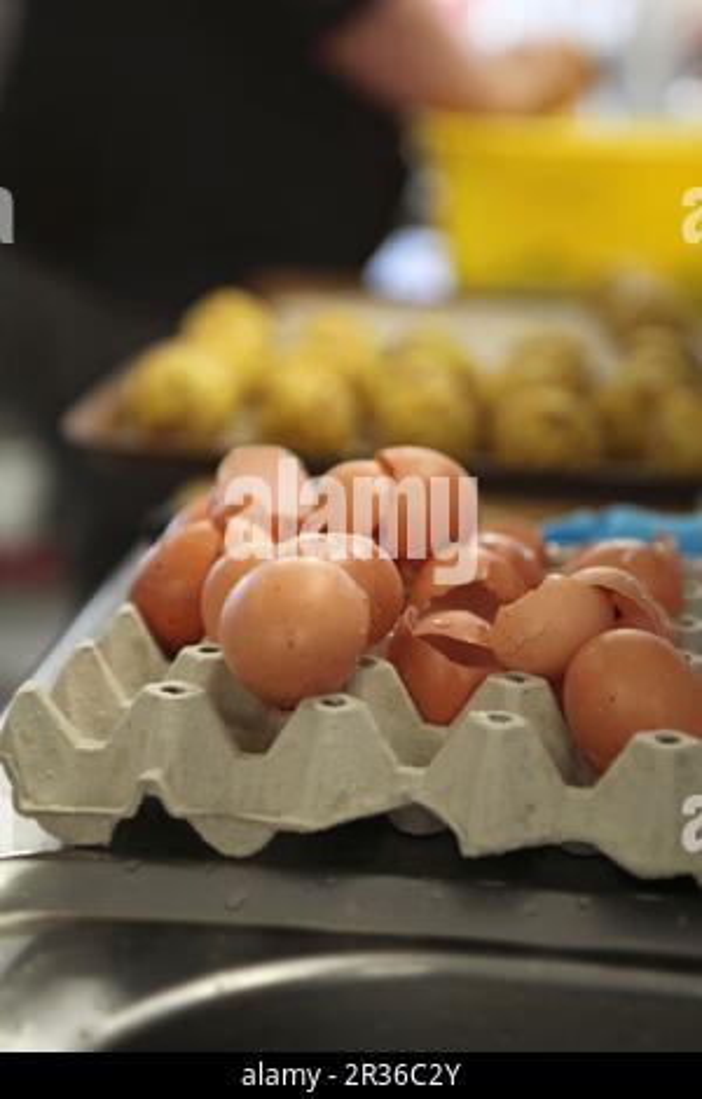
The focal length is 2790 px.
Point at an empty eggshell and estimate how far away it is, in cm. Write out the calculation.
Location: (293, 630)
Edges: (239, 679), (349, 578)
Size in pixels = √((349 − 239)² + (679 − 578)²) = 149 px
Physical size ≈ 4.5 cm
Depth = focal length × physical size / size in pixels = 2790 × 4.5 / 149 = 84.3 cm
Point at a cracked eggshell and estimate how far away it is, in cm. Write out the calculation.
Location: (359, 571)
Edges: (305, 534), (401, 613)
Size in pixels = √((401 − 305)² + (613 − 534)²) = 124 px
Physical size ≈ 3.9 cm
Depth = focal length × physical size / size in pixels = 2790 × 3.9 / 124 = 87.8 cm
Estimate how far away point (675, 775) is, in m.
0.816
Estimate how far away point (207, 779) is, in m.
0.843
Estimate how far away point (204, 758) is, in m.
0.845
